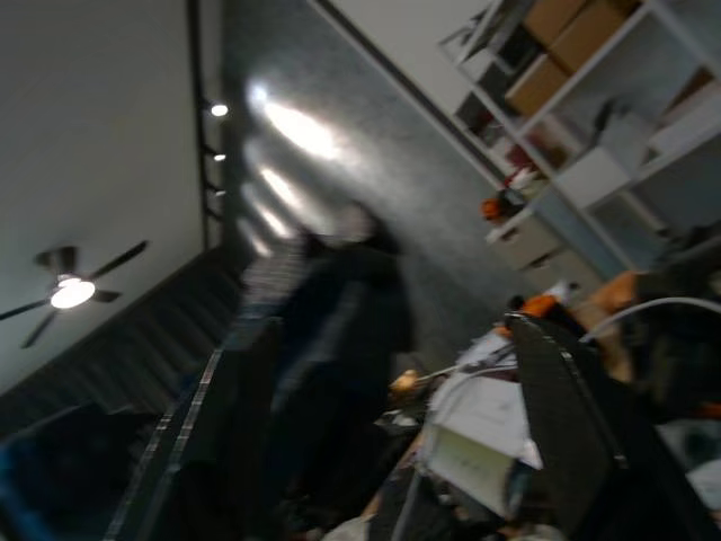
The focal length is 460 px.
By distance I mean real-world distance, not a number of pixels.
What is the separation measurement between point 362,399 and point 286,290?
0.151 ft

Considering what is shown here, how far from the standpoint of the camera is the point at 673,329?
0.953 ft

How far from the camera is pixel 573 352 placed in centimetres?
8.2

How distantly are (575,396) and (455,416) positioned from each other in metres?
0.367

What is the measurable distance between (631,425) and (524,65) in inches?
59.03

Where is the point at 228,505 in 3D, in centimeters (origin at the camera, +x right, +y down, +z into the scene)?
(-2.1, 4.1, 7.2)

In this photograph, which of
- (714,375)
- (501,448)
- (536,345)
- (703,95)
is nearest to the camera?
(536,345)

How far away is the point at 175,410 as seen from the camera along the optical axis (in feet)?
0.241

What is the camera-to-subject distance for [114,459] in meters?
0.237

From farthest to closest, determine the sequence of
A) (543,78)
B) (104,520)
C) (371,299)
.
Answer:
1. (543,78)
2. (104,520)
3. (371,299)

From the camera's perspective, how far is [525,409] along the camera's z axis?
99 millimetres

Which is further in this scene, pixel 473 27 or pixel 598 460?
pixel 473 27

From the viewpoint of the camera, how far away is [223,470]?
0.227ft

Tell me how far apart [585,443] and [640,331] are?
0.279m

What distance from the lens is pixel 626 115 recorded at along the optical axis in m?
1.337

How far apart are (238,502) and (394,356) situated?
3.51 inches

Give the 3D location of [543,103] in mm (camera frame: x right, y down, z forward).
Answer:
(542, -443, 1339)

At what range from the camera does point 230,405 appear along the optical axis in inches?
2.91

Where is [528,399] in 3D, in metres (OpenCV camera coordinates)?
(0.037, 0.031, 0.097)

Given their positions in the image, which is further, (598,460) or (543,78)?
(543,78)

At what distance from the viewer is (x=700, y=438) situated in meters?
0.263

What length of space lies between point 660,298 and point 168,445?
12.89 inches

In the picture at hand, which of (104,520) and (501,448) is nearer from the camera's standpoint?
(104,520)
